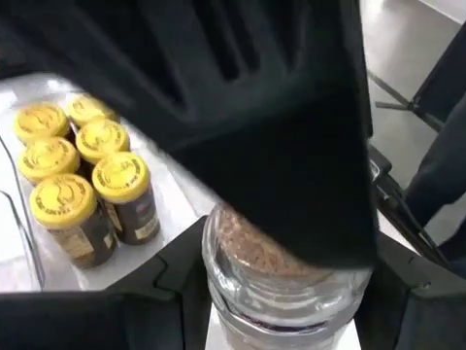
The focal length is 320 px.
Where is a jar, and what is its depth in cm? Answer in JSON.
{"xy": [286, 301], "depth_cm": 6.6}
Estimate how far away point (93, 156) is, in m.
0.293
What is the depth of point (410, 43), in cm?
263.4
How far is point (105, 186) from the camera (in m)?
0.278
